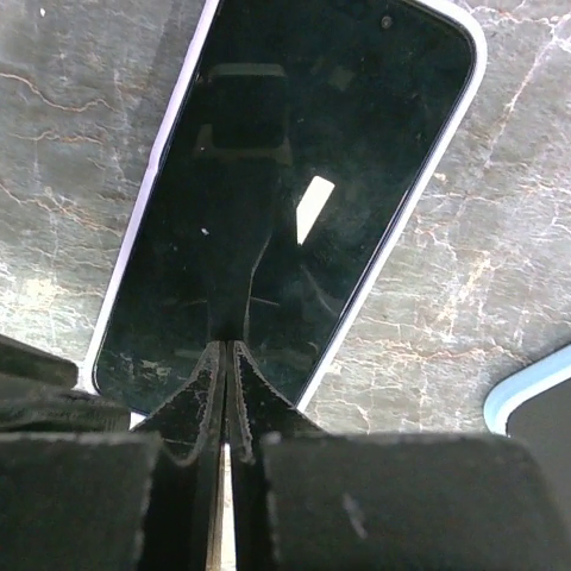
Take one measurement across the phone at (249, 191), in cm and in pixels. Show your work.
Real span ≈ 7.9 cm
Edge pixels: (151, 156), (393, 243)
Apparent span = √((393 - 151)² + (243 - 156)²) = 257 px
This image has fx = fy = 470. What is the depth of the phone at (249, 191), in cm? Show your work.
Distance from the camera = focal length × real span / apparent span = 470 × 7.9 / 257 = 14.4 cm
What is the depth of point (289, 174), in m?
0.137
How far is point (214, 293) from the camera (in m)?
0.147
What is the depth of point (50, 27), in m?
0.131
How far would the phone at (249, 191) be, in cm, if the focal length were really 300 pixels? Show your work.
Distance from the camera = focal length × real span / apparent span = 300 × 7.9 / 257 = 9.2 cm
